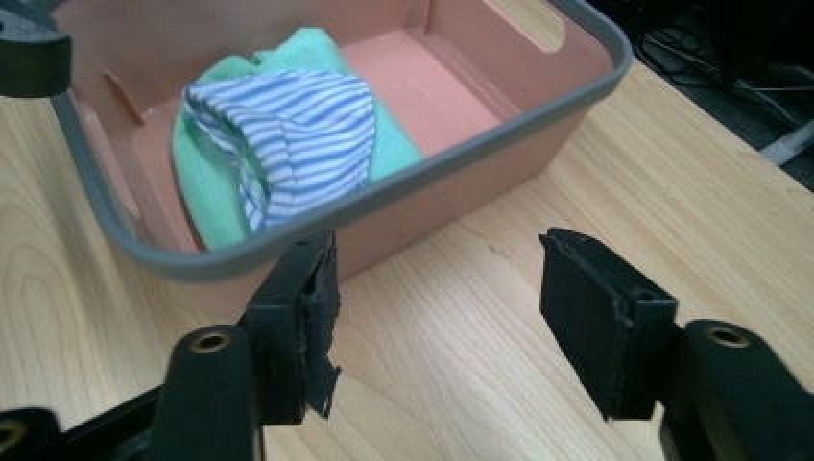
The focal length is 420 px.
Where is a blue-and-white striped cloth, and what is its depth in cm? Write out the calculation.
Location: (288, 118)
Edge pixels: (227, 158), (369, 94)
Size in the image = sqrt((369 - 227)^2 + (158 - 94)^2) = 156 px
True size ≈ 9.4 cm
Depth = focal length * true size / size in the image = 420 * 9.4 / 156 = 25.3 cm
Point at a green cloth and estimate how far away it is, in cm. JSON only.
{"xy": [310, 52], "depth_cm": 27.7}
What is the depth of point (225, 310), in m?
0.19
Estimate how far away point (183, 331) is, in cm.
21.2
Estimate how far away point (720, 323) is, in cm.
6.6
